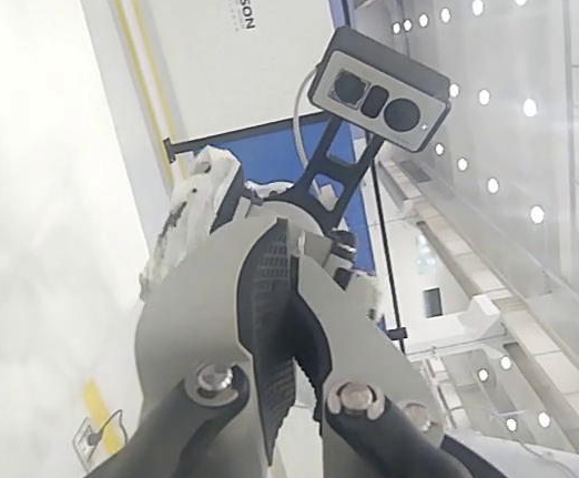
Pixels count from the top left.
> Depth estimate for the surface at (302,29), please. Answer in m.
2.940m
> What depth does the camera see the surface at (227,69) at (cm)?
304.4cm
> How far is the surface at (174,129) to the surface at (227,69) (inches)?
18.7in
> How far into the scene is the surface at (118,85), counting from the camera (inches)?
110.9in
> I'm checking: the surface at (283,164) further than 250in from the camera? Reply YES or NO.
NO
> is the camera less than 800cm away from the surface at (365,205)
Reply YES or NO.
YES
